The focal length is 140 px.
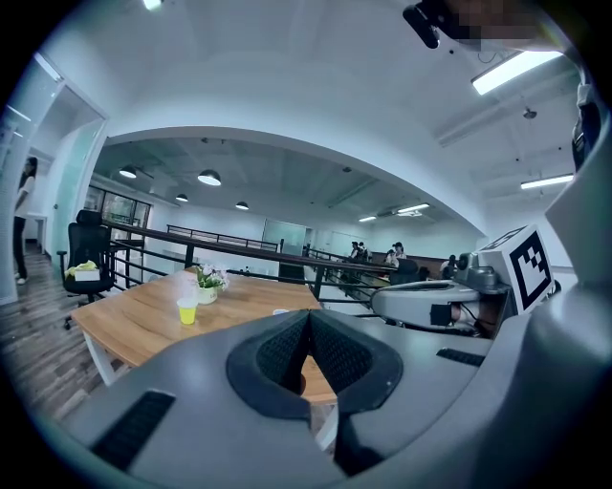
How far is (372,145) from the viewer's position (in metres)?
1.584

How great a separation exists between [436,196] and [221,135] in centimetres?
323.0

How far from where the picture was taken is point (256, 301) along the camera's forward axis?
0.759 meters

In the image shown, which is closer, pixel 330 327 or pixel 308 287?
pixel 330 327

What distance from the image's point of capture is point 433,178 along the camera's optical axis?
1.883m

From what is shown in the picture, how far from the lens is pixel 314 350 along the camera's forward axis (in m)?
0.094

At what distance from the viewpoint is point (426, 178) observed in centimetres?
182.8

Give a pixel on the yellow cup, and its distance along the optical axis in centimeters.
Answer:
(186,310), 39.1 centimeters

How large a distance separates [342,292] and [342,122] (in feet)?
12.093

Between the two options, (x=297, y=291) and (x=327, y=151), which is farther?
(x=327, y=151)

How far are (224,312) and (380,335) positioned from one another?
700 mm

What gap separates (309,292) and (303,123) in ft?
5.842

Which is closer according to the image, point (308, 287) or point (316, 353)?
point (316, 353)

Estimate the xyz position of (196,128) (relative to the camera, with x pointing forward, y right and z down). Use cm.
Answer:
(113.9, -125.7, -127.3)

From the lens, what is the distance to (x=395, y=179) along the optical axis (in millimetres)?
1722

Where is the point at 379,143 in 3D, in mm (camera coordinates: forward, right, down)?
(1613, 970, -1307)

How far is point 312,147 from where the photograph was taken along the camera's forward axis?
4.800 ft

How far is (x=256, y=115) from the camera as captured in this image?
1.268 meters
